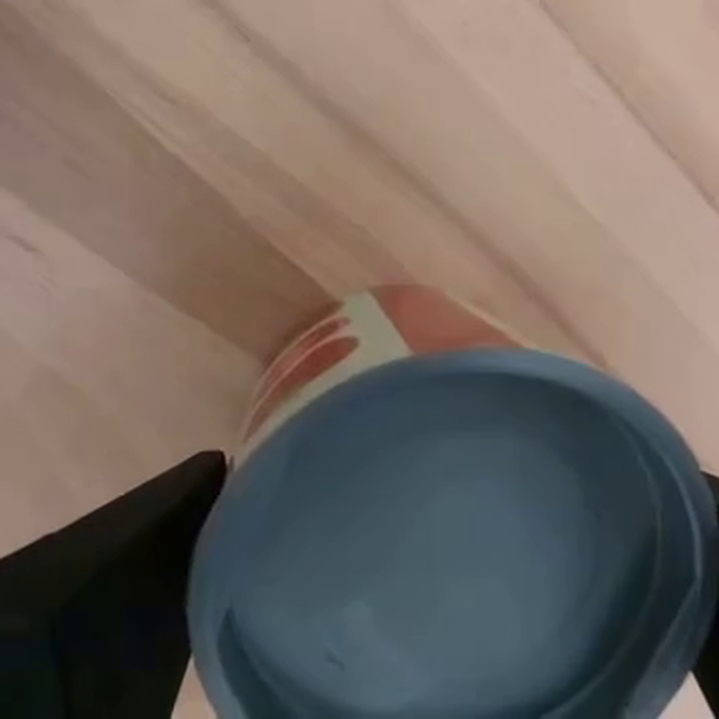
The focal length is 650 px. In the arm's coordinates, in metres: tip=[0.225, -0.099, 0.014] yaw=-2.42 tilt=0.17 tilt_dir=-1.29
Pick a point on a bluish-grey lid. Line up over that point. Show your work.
Bluish-grey lid: pixel (452, 540)
Where the gripper would land: (437, 474)
Gap right in the picture ~ -0.001 m
Gap up in the picture ~ -0.002 m
Picture right, in the arm's axes = (cos(yaw), sin(yaw)) = (cos(-2.42), sin(-2.42)) = (-0.751, -0.661)
Picture up, in the arm's axes = (-sin(yaw), cos(yaw)) = (0.661, -0.751)
Move = gap right * picture right + gap up * picture up = -0.001 * (-0.751, -0.661) + (-0.002) * (0.661, -0.751) = (-0.001, 0.002) m
New position = tip + move = (0.225, -0.099) + (-0.001, 0.002) = (0.224, -0.097) m
Distance to move = sqrt((-0.001)**2 + 0.002**2) = 0.002 m
Lined up before moving (within 0.02 m)? 0.002 < 0.02, so yes
